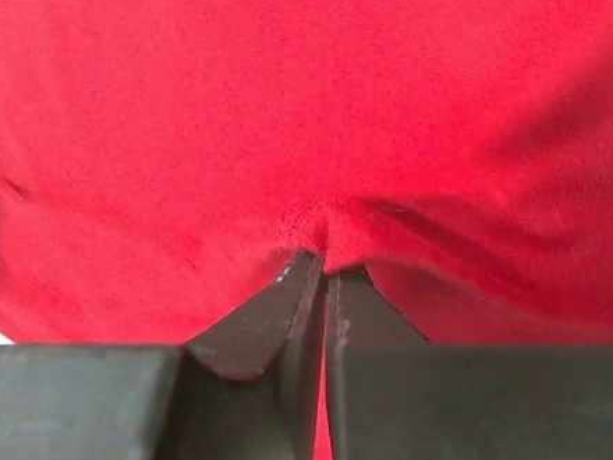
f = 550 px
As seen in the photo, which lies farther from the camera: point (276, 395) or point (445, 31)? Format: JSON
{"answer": "point (445, 31)"}
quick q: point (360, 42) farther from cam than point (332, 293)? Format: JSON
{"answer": true}
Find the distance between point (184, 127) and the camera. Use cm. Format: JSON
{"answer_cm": 20.6}
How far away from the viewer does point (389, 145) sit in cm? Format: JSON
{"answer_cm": 15.6}
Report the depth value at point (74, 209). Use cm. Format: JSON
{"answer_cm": 26.7}
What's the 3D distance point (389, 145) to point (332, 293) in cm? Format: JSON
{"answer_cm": 6.2}
